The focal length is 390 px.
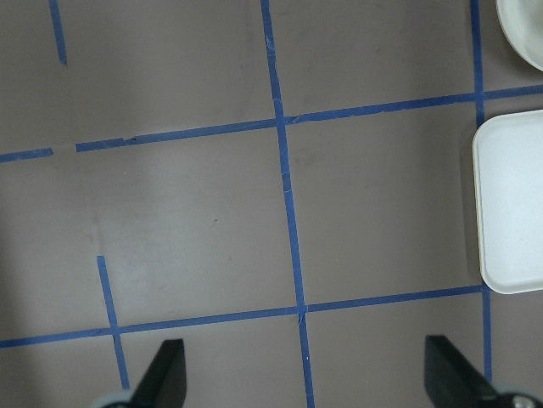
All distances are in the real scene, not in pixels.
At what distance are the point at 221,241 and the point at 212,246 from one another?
0.045 ft

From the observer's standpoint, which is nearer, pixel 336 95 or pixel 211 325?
pixel 336 95

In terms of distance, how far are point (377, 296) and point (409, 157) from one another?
0.18m

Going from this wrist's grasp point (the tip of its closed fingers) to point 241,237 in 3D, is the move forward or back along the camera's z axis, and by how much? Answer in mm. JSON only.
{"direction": "forward", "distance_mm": 338}

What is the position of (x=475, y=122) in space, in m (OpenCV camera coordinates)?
(0.243, -0.097, 0.473)

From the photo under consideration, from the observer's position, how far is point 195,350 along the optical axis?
20.59 inches

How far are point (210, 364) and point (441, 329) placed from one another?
308mm

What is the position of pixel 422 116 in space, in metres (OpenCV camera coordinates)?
(0.179, -0.104, 0.472)

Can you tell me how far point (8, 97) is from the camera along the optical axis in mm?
471

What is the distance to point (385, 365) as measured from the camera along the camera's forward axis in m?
0.53

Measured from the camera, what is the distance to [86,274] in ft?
1.66

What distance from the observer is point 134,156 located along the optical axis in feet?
1.58

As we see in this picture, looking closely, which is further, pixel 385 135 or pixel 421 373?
pixel 421 373

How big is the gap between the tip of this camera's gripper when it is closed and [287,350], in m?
0.39

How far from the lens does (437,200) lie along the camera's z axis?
19.24 inches

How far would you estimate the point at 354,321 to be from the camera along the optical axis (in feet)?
1.69

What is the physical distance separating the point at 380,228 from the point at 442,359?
0.38 m

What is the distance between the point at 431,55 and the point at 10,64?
19.56 inches

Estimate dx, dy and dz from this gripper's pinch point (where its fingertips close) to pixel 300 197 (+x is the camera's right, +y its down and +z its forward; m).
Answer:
(0.022, -0.066, 0.329)

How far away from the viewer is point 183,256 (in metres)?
0.50

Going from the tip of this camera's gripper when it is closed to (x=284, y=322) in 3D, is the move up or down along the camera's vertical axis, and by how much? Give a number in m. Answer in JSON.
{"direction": "down", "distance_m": 0.097}

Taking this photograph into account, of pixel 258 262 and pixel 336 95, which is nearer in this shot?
pixel 336 95

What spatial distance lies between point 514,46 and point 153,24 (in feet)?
1.35

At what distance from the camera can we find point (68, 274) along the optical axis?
507 millimetres

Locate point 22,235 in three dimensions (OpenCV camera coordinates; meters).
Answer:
(-0.318, 0.039, 0.499)
